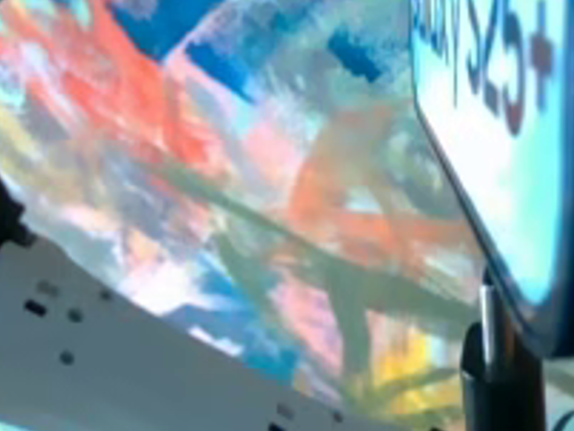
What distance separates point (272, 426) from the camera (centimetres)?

39.8 cm or so.

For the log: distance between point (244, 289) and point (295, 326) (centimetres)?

Looks like 9.1 cm.

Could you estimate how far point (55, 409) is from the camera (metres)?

Point (55, 409) sits about 0.379 m away.

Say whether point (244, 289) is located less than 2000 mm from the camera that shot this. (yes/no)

Yes.

